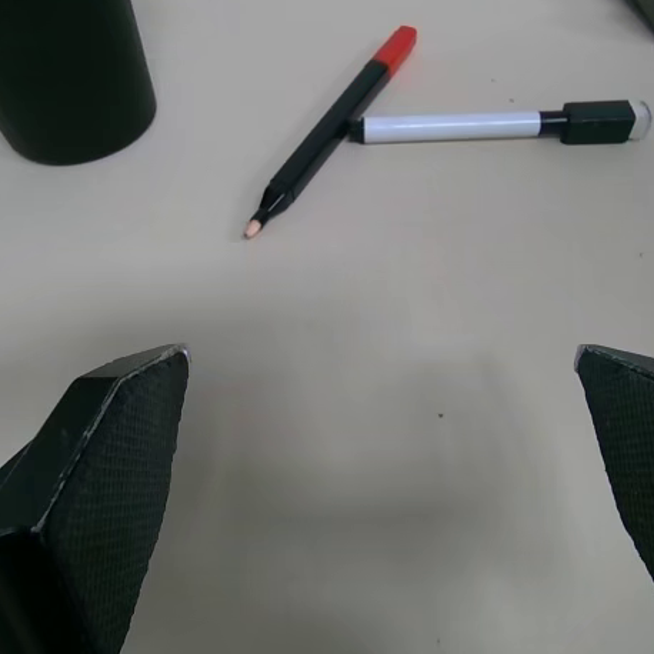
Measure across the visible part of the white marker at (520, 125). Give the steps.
True size: about 10.8 cm
Opposite edges: (350, 133), (650, 120)
Apparent size = sqrt((650 - 350)^2 + (133 - 120)^2) = 300 px
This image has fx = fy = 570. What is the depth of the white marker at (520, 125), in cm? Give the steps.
Depth = focal length * true size / apparent size = 570 * 10.8 / 300 = 20.5 cm
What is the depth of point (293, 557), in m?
0.118
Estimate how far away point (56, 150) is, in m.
0.206
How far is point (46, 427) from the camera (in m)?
0.067
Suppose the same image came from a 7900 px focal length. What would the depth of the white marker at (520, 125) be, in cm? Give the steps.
Depth = focal length * true size / apparent size = 7900 * 10.8 / 300 = 284.4 cm
